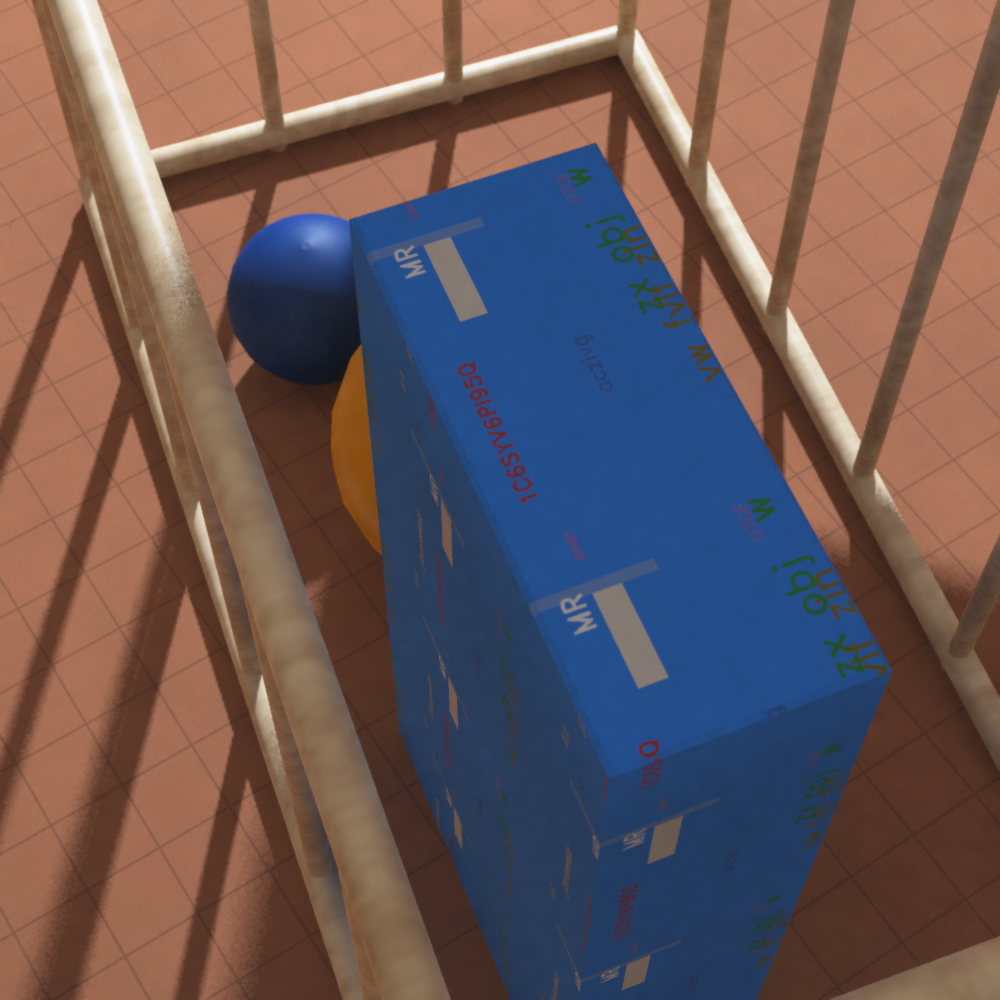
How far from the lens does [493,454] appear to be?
247mm

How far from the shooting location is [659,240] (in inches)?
19.13

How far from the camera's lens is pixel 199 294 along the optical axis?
273mm

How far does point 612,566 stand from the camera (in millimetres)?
239

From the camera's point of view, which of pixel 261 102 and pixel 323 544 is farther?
pixel 261 102

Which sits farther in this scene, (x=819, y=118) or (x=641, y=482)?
(x=819, y=118)

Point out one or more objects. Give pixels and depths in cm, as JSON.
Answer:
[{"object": "ball", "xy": [297, 299], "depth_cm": 43.2}]

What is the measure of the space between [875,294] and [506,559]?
26.1 centimetres

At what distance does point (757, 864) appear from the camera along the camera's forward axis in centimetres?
27.9

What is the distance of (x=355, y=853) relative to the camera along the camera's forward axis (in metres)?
0.229

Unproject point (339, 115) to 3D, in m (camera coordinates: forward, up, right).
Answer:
(0.496, 0.099, -0.041)

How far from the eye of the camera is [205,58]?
1.695ft

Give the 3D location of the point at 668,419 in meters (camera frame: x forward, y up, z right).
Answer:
(0.250, 0.010, 0.022)

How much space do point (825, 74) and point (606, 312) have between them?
15.7 centimetres

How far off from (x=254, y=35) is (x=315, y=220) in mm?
56

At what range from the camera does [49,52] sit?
0.446m

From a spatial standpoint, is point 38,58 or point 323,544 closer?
point 323,544

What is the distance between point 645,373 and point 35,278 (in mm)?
265
